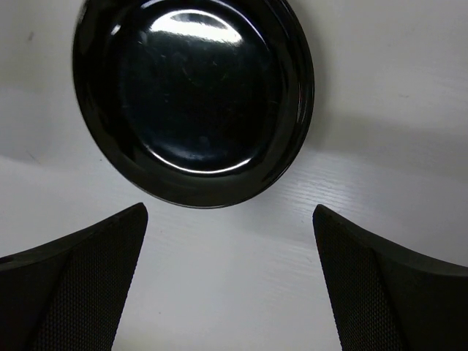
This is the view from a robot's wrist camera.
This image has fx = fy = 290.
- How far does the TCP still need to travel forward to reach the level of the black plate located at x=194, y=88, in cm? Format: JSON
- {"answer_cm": 6.9}
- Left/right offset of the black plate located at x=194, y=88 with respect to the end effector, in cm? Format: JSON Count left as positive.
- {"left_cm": 2.3}
